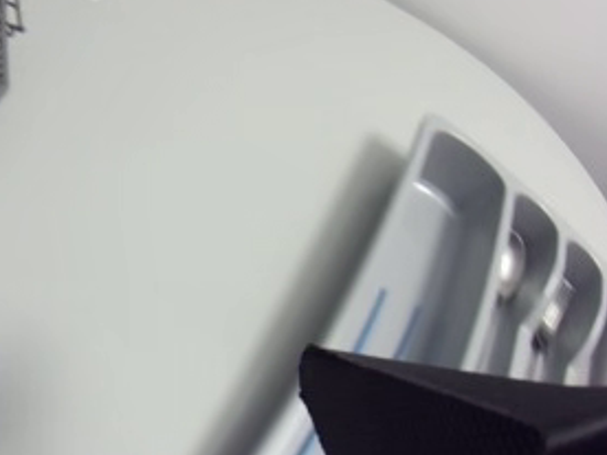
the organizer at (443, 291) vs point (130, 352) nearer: point (130, 352)
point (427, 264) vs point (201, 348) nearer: point (201, 348)
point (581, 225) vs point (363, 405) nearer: point (363, 405)
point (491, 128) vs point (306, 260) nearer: point (306, 260)
